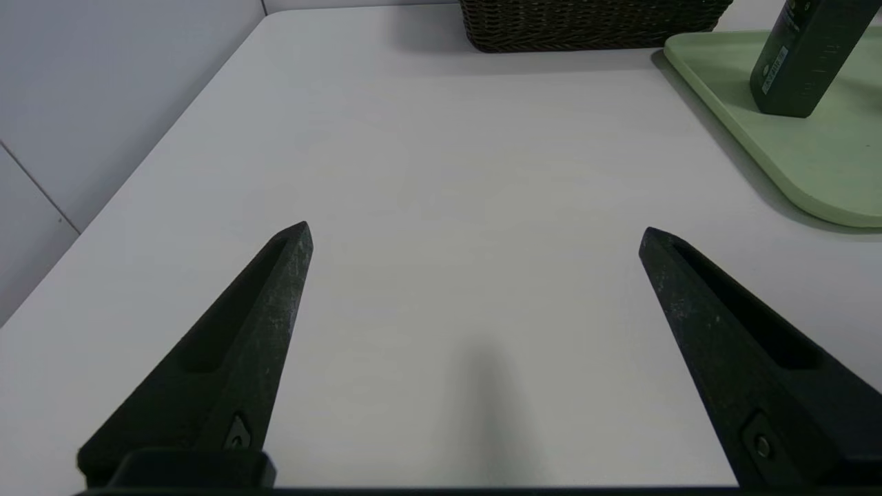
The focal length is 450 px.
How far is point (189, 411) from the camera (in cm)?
6.6
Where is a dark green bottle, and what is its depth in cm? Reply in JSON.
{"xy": [799, 58], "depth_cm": 30.0}
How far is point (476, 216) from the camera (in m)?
0.269
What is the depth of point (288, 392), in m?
0.193
